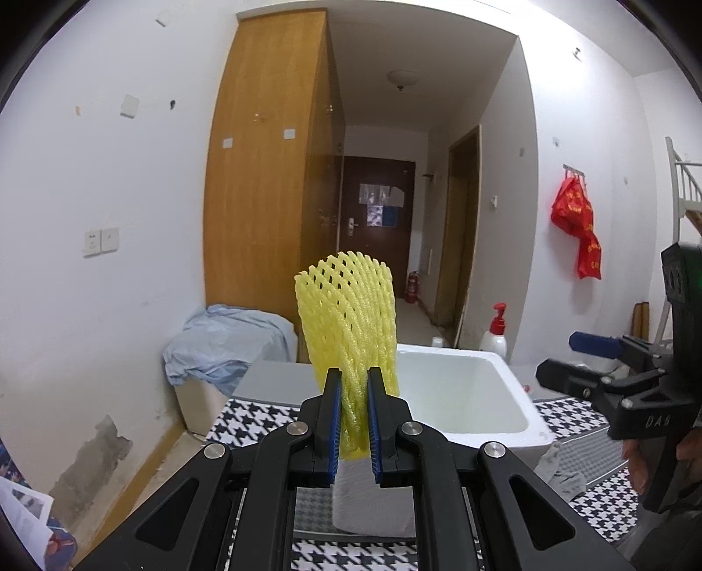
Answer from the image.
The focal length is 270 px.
- Is pixel (448, 394) further away from the camera than pixel (349, 243)?
- no
- Camera distance of pixel (223, 185)?
- 125 cm
- Estimate the distance from the camera to pixel (366, 314).
- 13 cm
- Can you tell how far pixel (441, 318) is from the camera?
- 294 cm
- Depth check: which is nearer the camera, pixel (399, 270) or pixel (506, 121)?
- pixel (506, 121)
